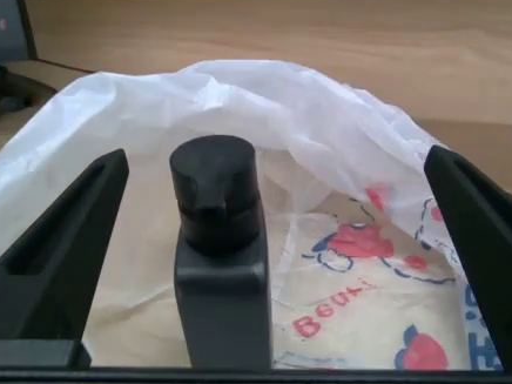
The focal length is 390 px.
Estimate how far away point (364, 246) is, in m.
0.286
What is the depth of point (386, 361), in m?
0.212
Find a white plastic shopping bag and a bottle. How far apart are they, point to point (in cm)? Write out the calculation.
White plastic shopping bag: pixel (368, 274), depth ≈ 26.5 cm
Bottle: pixel (222, 291), depth ≈ 14.0 cm
Gap across the image ≈ 9.5 cm
Depth gap = 26.5 - 14.0 = 12.5 cm
Total distance = √(gap across the image² + depth gap²) = √(9.5² + 12.5²) = 15.7 cm
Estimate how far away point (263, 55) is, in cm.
46.2
